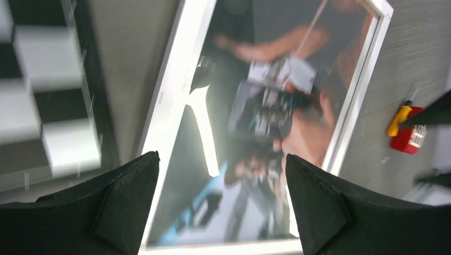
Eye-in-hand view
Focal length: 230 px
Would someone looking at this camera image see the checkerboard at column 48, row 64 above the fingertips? Yes.
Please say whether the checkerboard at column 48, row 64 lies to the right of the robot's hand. no
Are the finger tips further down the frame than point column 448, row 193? No.
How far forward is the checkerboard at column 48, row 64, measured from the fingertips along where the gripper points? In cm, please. Roughly 6.3 cm ahead of the tips.
